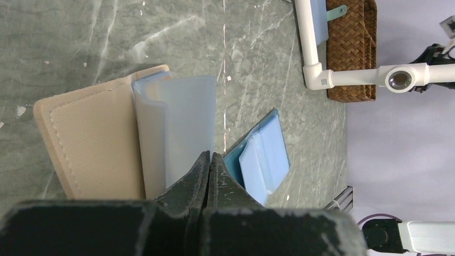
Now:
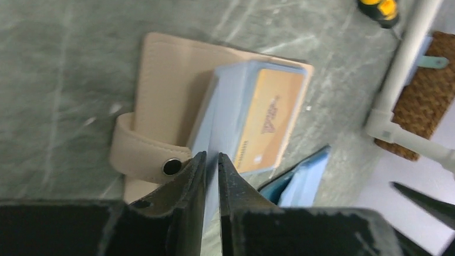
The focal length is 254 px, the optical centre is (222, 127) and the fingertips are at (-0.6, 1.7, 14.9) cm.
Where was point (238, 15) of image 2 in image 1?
[106, 13]
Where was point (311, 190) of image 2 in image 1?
[278, 154]
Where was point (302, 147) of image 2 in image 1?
[244, 115]
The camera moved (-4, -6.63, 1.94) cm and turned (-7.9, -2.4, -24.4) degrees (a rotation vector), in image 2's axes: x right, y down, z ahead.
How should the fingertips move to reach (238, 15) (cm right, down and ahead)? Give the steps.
In image 1: (106, 13)
Lens distortion: small
Without the rotation = (106, 13) rotated by (7.9, 2.4, 24.4) degrees = (178, -69)
Disparity in y = -69 − 15 = -84 px
Pixels from centre = -69 − 127 = -196 px
Depth = (focal length × move down − pixels from centre × move ahead) ÷ disparity = (254 × (-6.63) − (-196) × 1.94) ÷ (-84) = (-1684.02 − (-380.24)) ÷ (-84) = -1303.78 ÷ (-84) = 15.5 cm
Right of the camera = (x − centre x) × depth ÷ focal length = (238 − 222) × 15.5 ÷ 254 = 1.0 cm
Down from the camera = (y − centre y) × depth ÷ focal length = (15 − 127) × 15.5 ÷ 254 = -6.8 cm
From the fingertips = (right, down, depth) − fingertips = (1.0, -6.8, 15.5) − (-0.6, 1.7, 14.9) = (1.6, -8.5, 0.6) cm
Between the fingers? no
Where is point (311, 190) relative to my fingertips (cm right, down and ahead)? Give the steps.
In image 1: (278, 154)
Lens distortion: small
Without the rotation = (278, 154) rotated by (7.9, 2.4, 24.4) degrees = (279, 143)
Disparity in y = 143 − 190 = -47 px
Pixels from centre = 143 − 127 = 16 px
Depth = (focal length × move down − pixels from centre × move ahead) ÷ disparity = (254 × (-6.63) − 16 × 1.94) ÷ (-47) = (-1684.02 − 31.04) ÷ (-47) = -1715.06 ÷ (-47) = 36.5 cm
Right of the camera = (x − centre x) × depth ÷ focal length = (311 − 222) × 36.5 ÷ 254 = 12.8 cm
Down from the camera = (y − centre y) × depth ÷ focal length = (190 − 127) × 36.5 ÷ 254 = 9.1 cm
From the fingertips = (right, down, depth) − fingertips = (12.8, 9.1, 36.5) − (-0.6, 1.7, 14.9) = (13.4, 7.4, 21.6) cm
Between the fingers? no
